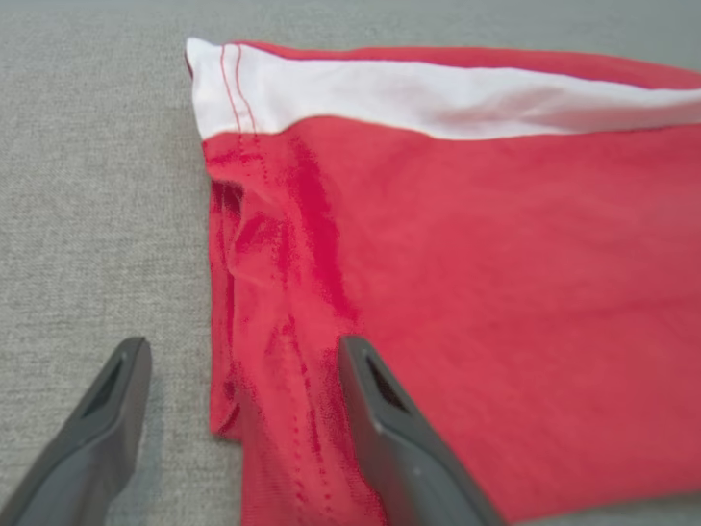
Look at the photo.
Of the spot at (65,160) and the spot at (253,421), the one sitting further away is the spot at (65,160).
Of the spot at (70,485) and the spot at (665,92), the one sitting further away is the spot at (665,92).
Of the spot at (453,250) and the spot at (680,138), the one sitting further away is the spot at (680,138).
